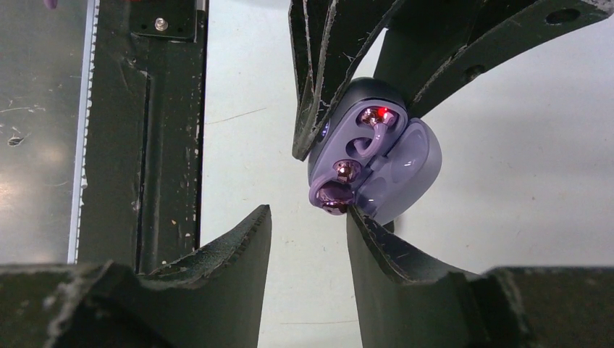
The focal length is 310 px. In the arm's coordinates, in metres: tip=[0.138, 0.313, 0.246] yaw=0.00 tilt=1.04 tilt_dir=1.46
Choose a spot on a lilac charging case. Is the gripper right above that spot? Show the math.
Lilac charging case: pixel (400, 173)
Spot straight below the gripper: (308, 211)
Offset right in the picture: about 0.033 m
Offset up in the picture: about 0.015 m
Picture right, in the arm's axes = (cos(yaw), sin(yaw)) = (cos(0.00), sin(0.00)) = (1.000, 0.000)
Picture up, in the arm's axes = (-sin(yaw), cos(yaw)) = (0.000, 1.000)
Move = offset right * picture right + offset up * picture up = 0.033 * (1.000, 0.000) + 0.015 * (0.000, 1.000) = (0.033, 0.015) m
New position = tip + move = (0.138, 0.313) + (0.033, 0.015) = (0.171, 0.328) m
Distance to move = sqrt(0.033^2 + 0.015^2) = 0.036 m
Lined up (within 0.02 m)? 0.036 >= 0.02, so no
